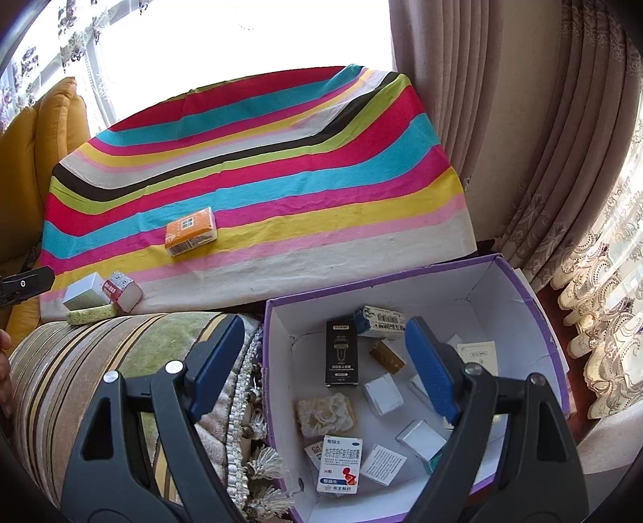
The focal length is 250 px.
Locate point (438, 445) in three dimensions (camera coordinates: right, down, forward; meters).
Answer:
(0.126, 0.218, 0.189)

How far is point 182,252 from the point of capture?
0.297 meters

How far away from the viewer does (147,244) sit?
12.59 inches

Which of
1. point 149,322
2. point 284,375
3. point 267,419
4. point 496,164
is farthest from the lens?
point 496,164

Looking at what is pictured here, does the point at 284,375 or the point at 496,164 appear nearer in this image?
the point at 284,375

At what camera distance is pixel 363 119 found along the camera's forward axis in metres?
0.434

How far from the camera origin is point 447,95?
0.386m

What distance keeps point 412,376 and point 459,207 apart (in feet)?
0.779

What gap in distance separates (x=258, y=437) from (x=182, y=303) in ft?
0.588

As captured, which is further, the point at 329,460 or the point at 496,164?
the point at 496,164

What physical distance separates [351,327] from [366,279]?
3.03 inches

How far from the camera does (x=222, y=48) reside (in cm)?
47.9

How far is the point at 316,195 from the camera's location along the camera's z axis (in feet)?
1.200

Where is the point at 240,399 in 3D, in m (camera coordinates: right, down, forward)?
(-0.066, 0.115, 0.158)

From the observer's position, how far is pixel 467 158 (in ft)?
1.976

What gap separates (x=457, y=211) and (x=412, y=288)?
12.8 centimetres

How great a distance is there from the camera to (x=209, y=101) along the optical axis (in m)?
0.552

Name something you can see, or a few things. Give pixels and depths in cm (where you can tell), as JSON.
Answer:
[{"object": "purple box", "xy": [535, 306], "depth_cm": 21.2}, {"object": "yellow cushion", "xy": [52, 133]}, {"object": "striped cushion", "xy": [101, 362]}, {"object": "orange packet", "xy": [191, 230], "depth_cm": 29.1}, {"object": "black carton", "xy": [342, 352], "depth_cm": 27.8}]
